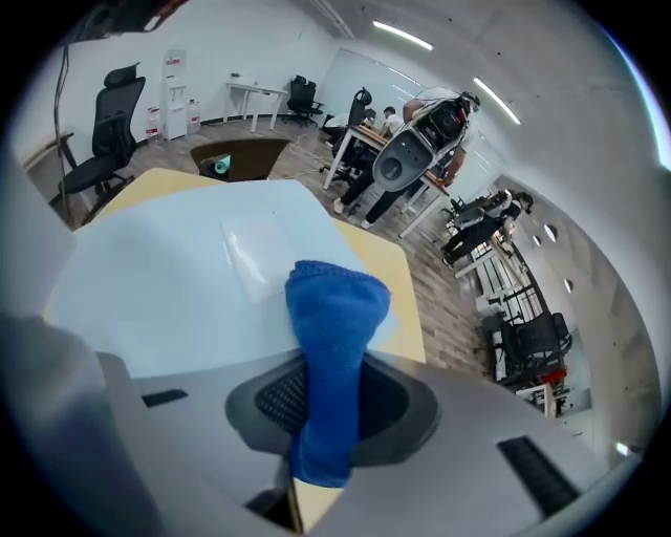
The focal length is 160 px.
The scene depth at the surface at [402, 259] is 33 cm.
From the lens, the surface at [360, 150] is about 148 cm away.
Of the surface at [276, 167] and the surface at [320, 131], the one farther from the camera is the surface at [320, 131].
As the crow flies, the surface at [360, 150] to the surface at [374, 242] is 171 cm.
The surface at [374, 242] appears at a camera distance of 32 cm.
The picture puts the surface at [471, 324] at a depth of 169 cm.
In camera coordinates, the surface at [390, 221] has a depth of 206 cm.
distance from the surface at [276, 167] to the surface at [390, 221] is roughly 164 cm
